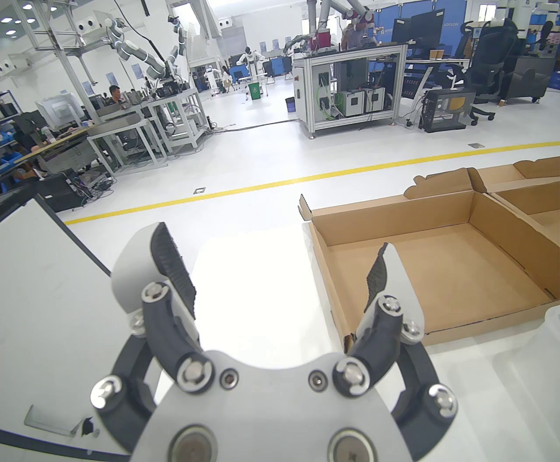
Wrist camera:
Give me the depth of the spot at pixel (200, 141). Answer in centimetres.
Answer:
approx. 371.2 centimetres
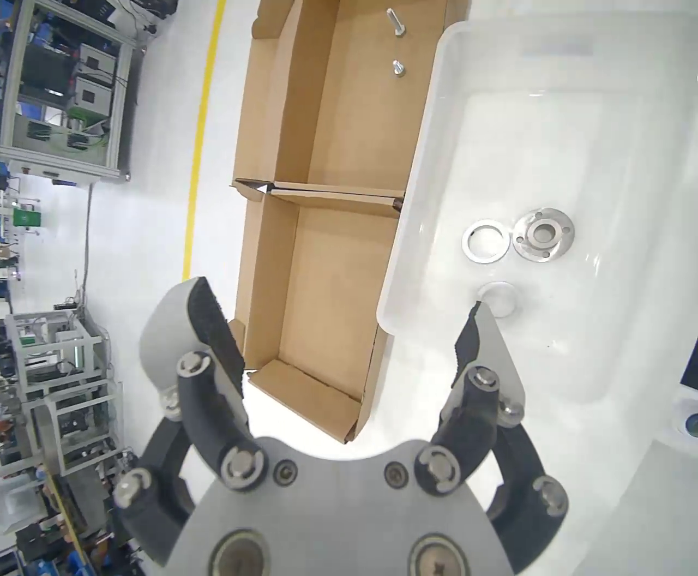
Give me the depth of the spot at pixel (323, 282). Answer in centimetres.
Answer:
approx. 43.0 centimetres
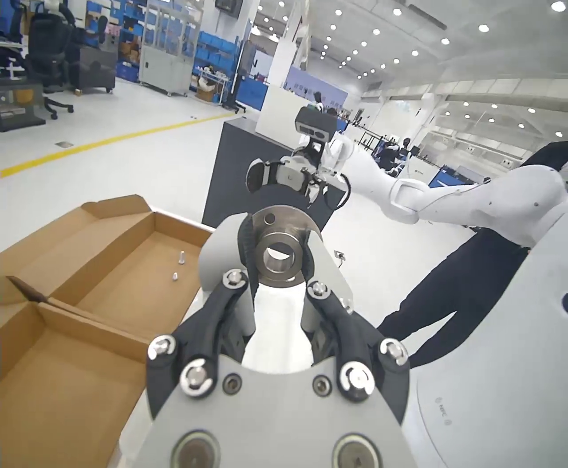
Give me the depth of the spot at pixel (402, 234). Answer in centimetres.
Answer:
approx. 363.2 centimetres
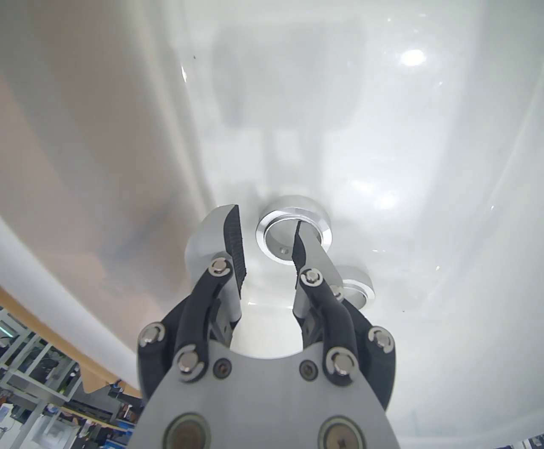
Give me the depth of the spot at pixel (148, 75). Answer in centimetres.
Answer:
approx. 8.7 centimetres
